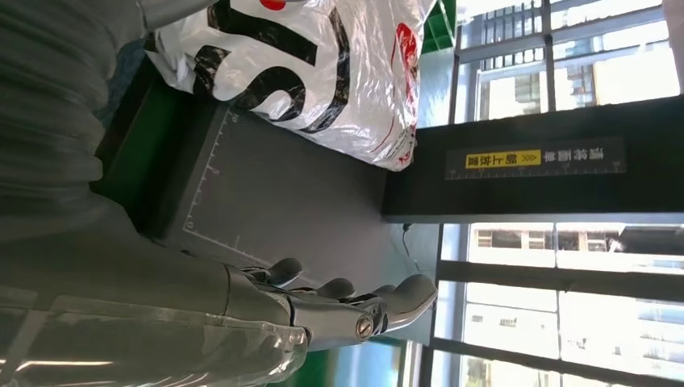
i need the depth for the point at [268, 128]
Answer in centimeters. around 17.4cm
